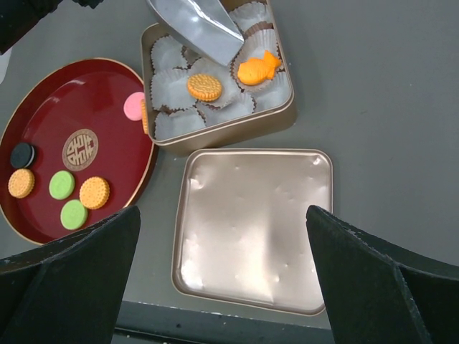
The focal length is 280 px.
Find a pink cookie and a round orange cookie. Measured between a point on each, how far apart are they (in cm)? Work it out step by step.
Pink cookie: at (133, 109), depth ~ 42.9 cm
Round orange cookie: at (95, 191), depth ~ 40.7 cm
Difference in the image plane ~ 13.4 cm
Depth difference = 42.9 - 40.7 = 2.2 cm
Straight-line distance = sqrt(difference in the image plane**2 + depth difference**2) = sqrt(13.4**2 + 2.2**2) = 13.6 cm
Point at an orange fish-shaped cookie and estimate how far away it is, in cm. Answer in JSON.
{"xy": [254, 71], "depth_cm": 37.0}
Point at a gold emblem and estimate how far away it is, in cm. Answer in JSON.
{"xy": [82, 145], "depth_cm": 45.0}
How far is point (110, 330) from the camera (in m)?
0.111
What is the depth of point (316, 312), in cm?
30.3
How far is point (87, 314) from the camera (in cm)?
9.3
